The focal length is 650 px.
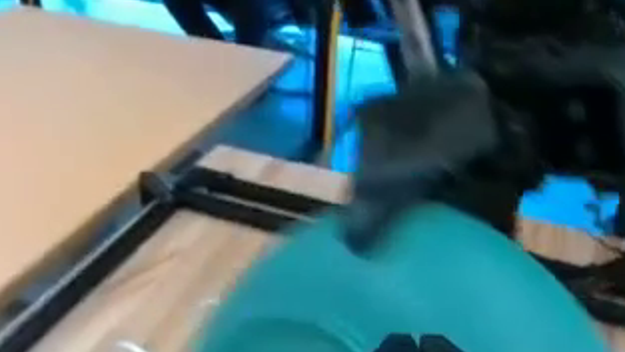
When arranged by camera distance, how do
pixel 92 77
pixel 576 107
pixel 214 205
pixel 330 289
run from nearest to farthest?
1. pixel 330 289
2. pixel 576 107
3. pixel 214 205
4. pixel 92 77

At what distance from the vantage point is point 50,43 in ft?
4.604

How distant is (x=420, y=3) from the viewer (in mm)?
252

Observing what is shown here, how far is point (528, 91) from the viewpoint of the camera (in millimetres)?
258

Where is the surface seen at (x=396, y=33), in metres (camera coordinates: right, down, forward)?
(0.034, -0.056, 0.264)

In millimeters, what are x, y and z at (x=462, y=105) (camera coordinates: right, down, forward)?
(55, -25, 238)

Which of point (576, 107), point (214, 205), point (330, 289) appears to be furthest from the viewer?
point (214, 205)

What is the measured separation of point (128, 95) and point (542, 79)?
3.405 ft

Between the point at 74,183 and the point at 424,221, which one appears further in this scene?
the point at 74,183

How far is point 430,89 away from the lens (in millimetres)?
245

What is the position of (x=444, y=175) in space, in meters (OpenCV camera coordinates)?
(0.048, 0.000, 0.234)

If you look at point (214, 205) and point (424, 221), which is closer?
point (424, 221)

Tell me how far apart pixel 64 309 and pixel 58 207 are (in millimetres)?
221

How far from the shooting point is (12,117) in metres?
1.113

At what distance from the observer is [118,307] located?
28.08 inches

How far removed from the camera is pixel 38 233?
2.746ft

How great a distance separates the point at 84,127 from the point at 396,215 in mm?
963

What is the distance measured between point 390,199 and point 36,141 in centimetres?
94.4

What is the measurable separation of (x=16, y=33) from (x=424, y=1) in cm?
139.9

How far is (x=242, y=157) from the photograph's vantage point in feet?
3.284

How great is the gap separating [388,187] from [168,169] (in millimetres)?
824

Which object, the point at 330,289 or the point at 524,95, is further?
the point at 524,95

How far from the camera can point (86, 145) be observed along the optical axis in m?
1.040
